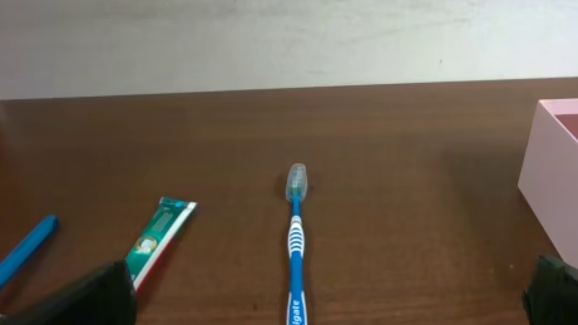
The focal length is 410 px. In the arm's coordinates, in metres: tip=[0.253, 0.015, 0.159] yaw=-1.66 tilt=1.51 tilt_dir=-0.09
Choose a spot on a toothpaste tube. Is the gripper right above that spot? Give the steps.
Toothpaste tube: pixel (173, 211)
Going straight down, the gripper lands: below the image
Offset right in the image ≈ -0.152 m
Offset up in the image ≈ 0.221 m
Image right, in the arm's axes = (cos(yaw), sin(yaw)) = (cos(-1.66), sin(-1.66)) = (-0.089, -0.996)
Image up, in the arm's axes = (-sin(yaw), cos(yaw)) = (0.996, -0.089)
Move = offset right × image right + offset up × image up = -0.152 × (-0.089, -0.996) + 0.221 × (0.996, -0.089) = (0.234, 0.132) m
Target = tip + move = (0.253, 0.015) + (0.234, 0.132) = (0.487, 0.147) m
Length of the move = √(0.234² + 0.132²) = 0.269 m
Lined up (within 0.02 m)? 0.269 ≥ 0.02, so no
